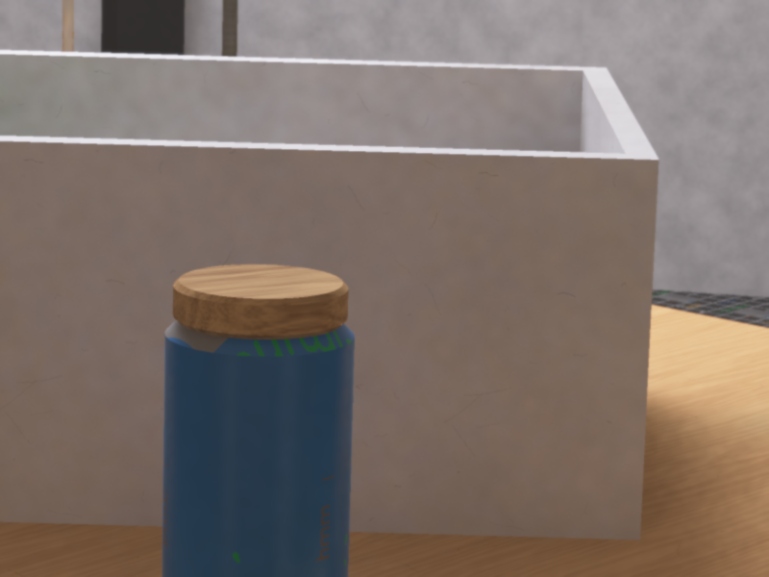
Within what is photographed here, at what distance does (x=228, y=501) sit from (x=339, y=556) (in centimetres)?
5.2

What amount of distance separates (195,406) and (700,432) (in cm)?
46.8

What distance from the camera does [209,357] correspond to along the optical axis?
0.991m

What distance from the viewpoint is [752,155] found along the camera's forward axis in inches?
182.53

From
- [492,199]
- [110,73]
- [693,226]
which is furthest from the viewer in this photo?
[693,226]

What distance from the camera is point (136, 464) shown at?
3.987 ft

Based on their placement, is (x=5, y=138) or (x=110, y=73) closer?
(x=5, y=138)

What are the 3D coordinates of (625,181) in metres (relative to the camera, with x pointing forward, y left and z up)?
(1.188, -0.103, 0.046)

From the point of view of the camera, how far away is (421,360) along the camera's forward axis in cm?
120.5

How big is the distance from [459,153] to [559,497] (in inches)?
6.28

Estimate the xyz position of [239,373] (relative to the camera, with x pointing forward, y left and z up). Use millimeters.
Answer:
(989, 52, -30)

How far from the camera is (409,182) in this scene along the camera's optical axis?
118.9 centimetres

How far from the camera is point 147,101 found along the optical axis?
1471 millimetres

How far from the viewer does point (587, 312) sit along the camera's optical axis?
1.200 m

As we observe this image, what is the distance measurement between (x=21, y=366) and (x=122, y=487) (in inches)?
2.73

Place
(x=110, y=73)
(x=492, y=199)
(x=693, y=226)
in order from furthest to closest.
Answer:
(x=693, y=226), (x=110, y=73), (x=492, y=199)

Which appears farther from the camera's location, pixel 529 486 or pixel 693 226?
pixel 693 226

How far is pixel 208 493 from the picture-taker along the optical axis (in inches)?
39.43

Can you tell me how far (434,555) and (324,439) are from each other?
0.201 metres

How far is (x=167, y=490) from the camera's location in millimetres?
1019

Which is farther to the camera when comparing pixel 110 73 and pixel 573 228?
pixel 110 73

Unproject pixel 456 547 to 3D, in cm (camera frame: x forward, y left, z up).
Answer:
(120.3, -3.1, -11.3)

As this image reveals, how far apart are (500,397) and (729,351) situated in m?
0.403
